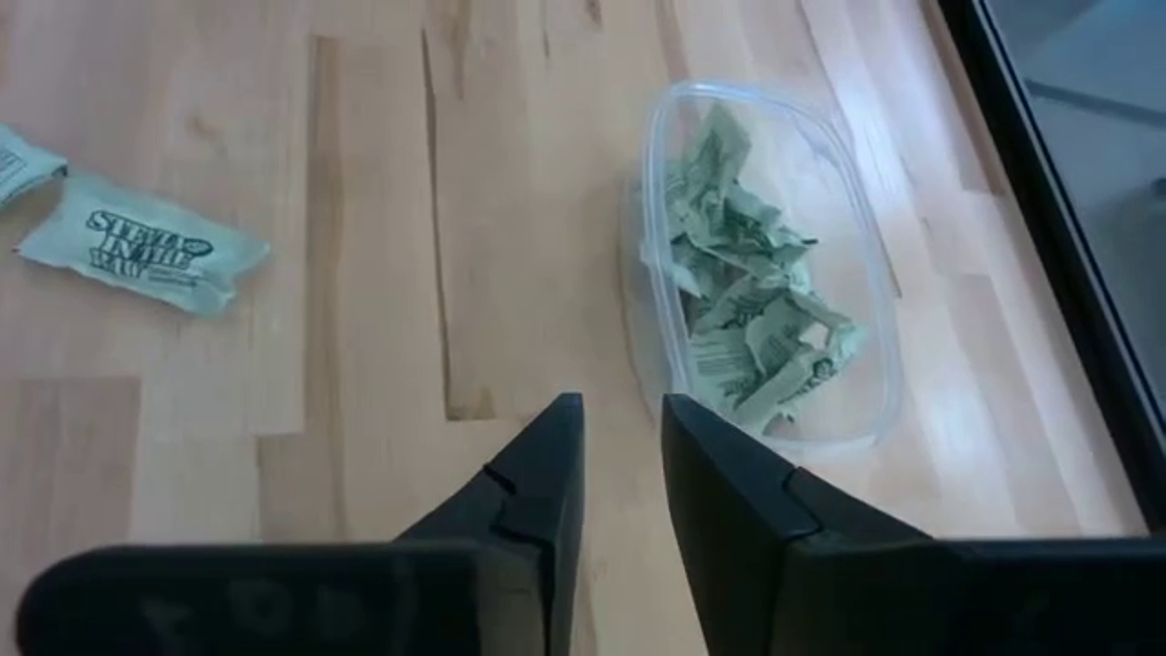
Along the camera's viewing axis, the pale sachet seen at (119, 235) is 17.6 cm out.
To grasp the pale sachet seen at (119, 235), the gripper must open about 3.0 cm.
